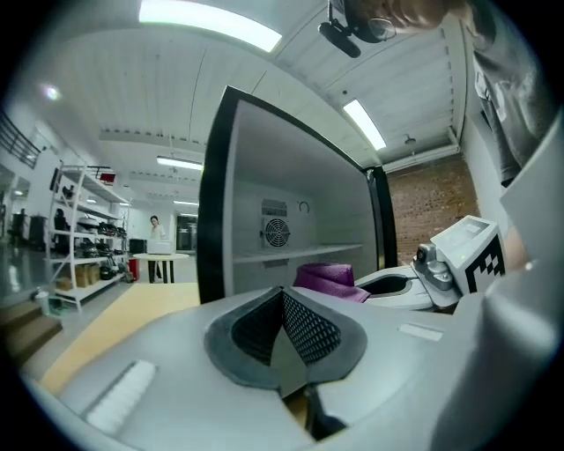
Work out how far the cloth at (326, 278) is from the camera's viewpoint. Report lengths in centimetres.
13.9
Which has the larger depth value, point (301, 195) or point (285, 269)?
point (301, 195)
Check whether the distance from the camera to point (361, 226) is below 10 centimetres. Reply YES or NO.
NO
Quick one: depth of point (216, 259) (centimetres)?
10.2
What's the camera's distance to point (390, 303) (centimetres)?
9.6
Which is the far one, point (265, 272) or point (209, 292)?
point (265, 272)
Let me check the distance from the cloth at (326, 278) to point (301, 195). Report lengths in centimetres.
36.0
